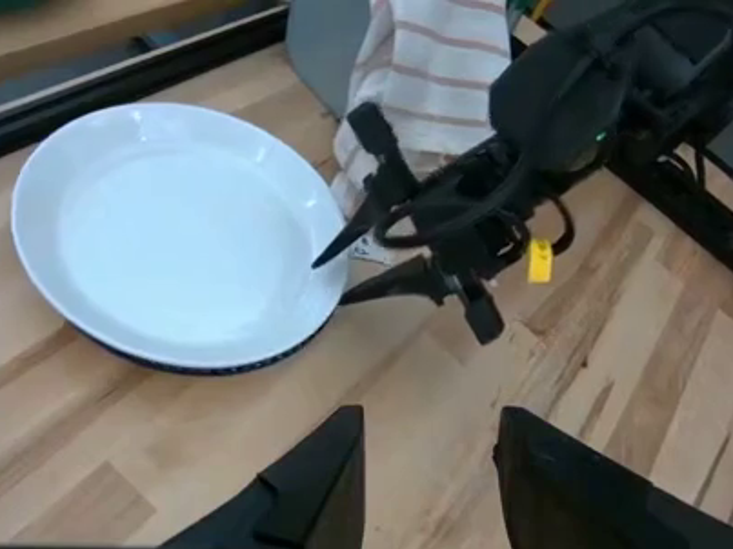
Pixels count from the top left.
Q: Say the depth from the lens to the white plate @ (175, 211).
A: Maybe 444 millimetres.
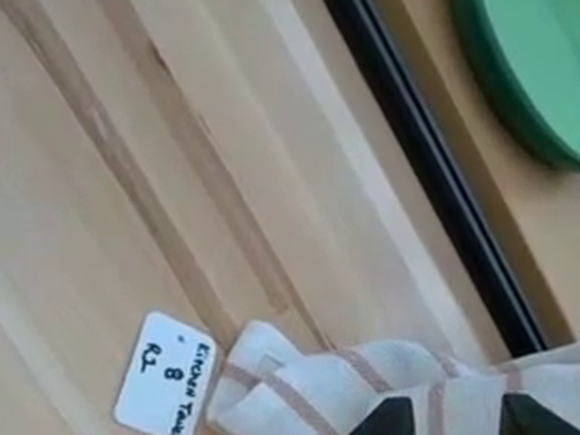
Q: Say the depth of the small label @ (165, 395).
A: Maybe 285 millimetres.
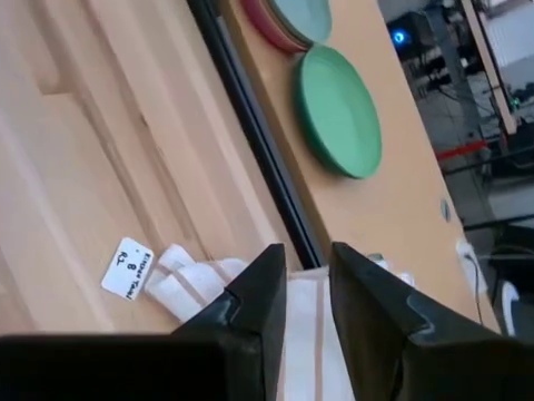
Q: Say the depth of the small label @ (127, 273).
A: Maybe 326 millimetres.
